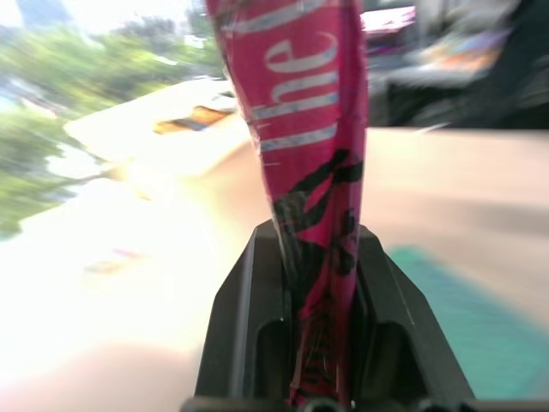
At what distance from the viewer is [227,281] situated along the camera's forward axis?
0.07 m

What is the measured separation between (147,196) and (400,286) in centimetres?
51.0

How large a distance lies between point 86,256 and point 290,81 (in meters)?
0.44

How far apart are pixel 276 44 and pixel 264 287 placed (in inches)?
1.77

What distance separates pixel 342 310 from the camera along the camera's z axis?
6.6 cm

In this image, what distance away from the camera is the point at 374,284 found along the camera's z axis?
2.54 inches

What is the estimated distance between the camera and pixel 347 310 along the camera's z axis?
0.07m

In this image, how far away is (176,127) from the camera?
636mm

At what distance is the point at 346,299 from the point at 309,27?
51 mm

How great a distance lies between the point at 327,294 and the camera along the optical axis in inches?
2.55

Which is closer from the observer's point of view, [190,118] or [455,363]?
[455,363]

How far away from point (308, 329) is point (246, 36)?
5.8 cm

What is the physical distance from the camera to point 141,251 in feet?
1.43

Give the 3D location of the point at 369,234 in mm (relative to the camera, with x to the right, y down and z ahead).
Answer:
(22, 6, 78)

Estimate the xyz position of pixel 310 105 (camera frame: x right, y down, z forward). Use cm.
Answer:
(0.7, -1.9, 6.2)

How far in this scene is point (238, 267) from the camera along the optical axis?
0.228 feet

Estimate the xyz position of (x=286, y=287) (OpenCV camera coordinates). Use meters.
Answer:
(0.002, 0.015, 0.065)

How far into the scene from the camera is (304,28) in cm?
6.0
